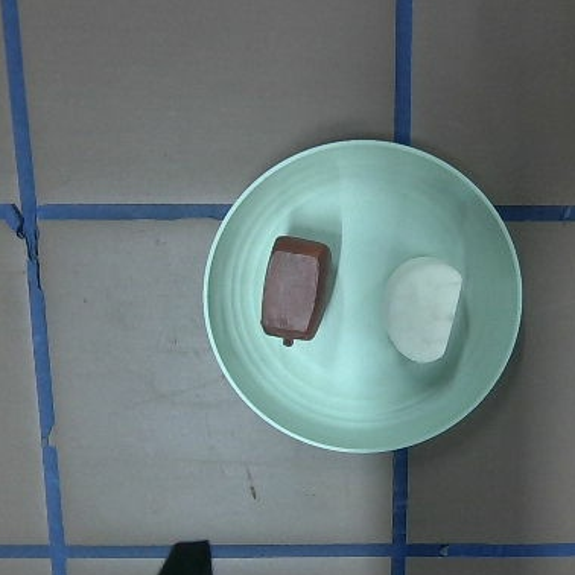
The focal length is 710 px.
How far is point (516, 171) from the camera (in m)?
0.45
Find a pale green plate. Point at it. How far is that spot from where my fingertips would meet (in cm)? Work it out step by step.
Where the fingertips would meet: at (422, 558), depth ≈ 16.0 cm
Pale green plate: at (388, 204), depth ≈ 44.9 cm
Ahead = object depth - fingertip depth = 44.9 - 16.0 = 28.9 cm
Right of the fingertips ≈ 0.1 cm
Down from the fingertips ≈ -12.2 cm
Distance = √(ahead² + right² + down²) = √(28.9² + 0.1² + (-12.2)²) = 31.4 cm
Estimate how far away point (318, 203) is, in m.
0.45
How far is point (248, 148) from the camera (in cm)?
44.5
